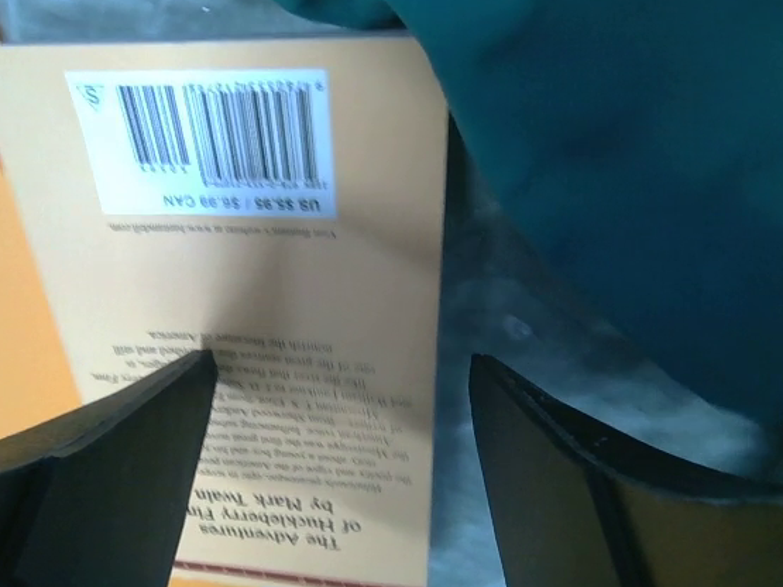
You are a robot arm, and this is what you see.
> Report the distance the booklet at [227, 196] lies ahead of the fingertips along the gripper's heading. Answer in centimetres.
Something like 1.6 cm.
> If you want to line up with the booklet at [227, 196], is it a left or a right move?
From what I can see, left.
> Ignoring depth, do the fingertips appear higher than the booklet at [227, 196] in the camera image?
No.
